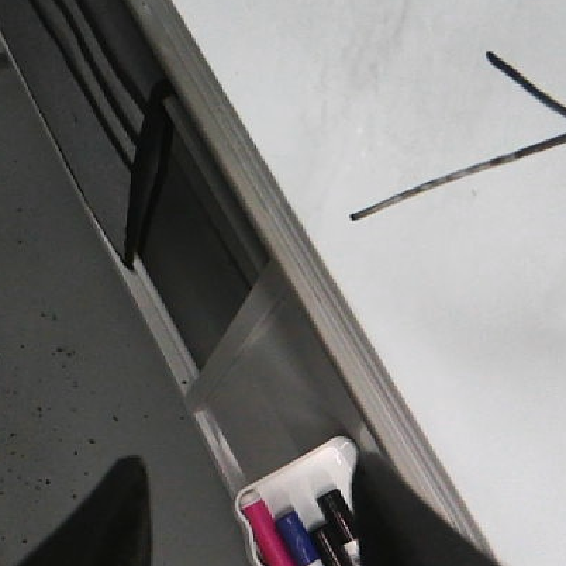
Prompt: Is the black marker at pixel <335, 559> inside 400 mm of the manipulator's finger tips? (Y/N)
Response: Y.

